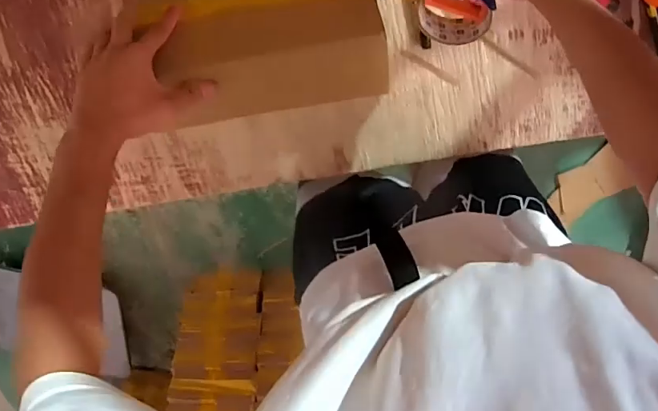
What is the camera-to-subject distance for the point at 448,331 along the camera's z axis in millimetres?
333

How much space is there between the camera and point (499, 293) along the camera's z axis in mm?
351

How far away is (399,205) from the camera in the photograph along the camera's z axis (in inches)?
26.14

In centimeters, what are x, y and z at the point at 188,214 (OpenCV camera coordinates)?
(-48.5, 3.4, 165.4)

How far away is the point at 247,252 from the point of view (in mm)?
1662

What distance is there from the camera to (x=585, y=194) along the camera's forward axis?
1508 millimetres

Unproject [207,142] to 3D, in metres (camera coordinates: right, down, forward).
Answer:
(-0.178, -0.093, 0.703)

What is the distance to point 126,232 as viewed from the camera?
5.550 feet

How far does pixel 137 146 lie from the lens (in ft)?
2.36

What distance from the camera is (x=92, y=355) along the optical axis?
14.66 inches

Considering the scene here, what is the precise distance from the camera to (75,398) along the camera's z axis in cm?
31.7

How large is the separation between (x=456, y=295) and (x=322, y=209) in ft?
1.24

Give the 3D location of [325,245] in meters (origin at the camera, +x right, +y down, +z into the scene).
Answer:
(-0.005, 0.053, 0.654)

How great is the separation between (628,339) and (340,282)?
1.254 feet

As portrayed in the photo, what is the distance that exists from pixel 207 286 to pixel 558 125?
1347 mm

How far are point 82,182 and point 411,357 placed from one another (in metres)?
0.30
